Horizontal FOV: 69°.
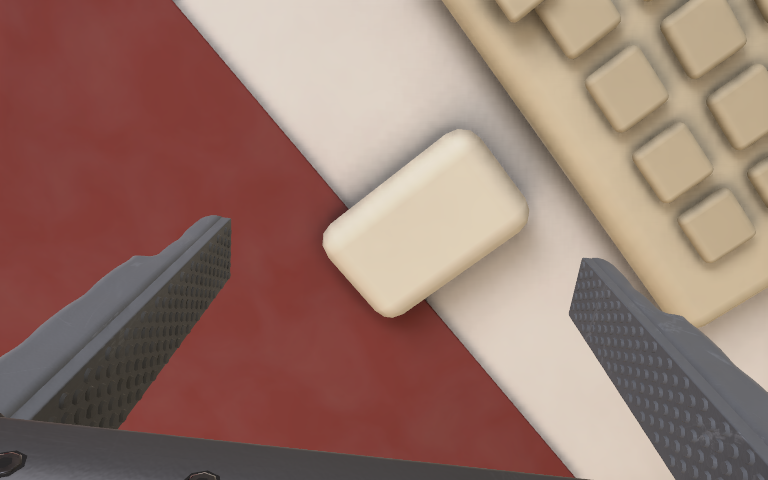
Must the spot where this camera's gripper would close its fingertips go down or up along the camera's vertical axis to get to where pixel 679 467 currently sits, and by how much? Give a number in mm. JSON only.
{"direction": "down", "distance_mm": 42}

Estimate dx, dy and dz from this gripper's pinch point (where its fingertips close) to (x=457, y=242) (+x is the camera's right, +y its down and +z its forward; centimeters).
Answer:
(3.3, -0.9, 9.9)

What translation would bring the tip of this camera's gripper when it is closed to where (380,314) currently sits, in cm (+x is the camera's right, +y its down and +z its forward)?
(-1.0, 3.7, 14.1)

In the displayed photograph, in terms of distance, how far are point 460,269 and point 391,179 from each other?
64 millimetres

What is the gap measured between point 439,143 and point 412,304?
0.094 metres

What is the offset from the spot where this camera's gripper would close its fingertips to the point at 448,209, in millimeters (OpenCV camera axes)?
(28, -27, 93)

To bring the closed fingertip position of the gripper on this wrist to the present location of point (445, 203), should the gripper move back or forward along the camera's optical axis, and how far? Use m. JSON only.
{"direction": "forward", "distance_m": 0.092}

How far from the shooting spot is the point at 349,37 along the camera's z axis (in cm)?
30.1

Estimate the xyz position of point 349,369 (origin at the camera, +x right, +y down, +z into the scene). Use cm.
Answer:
(-2.3, 8.5, 36.3)

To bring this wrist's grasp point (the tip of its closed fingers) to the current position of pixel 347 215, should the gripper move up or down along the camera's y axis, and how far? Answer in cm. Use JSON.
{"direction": "up", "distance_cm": 2.4}

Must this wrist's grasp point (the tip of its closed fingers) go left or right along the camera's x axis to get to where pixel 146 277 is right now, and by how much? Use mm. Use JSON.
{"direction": "left", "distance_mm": 69}

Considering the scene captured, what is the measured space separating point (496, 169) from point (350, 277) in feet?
0.334

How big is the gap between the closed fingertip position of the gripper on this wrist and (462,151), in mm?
107

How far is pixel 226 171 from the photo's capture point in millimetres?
323

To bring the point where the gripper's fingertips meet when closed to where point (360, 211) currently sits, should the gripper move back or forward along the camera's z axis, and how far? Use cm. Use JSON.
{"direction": "forward", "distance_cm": 10.1}

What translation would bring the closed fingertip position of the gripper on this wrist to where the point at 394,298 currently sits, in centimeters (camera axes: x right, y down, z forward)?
(-0.1, 2.3, 11.1)

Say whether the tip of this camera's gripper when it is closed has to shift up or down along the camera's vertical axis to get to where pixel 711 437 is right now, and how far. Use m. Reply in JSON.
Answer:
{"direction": "down", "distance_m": 0.032}

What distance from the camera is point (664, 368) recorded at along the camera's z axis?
0.140m

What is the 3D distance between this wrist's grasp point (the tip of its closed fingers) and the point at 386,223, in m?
0.099

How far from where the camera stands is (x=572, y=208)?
0.328 meters
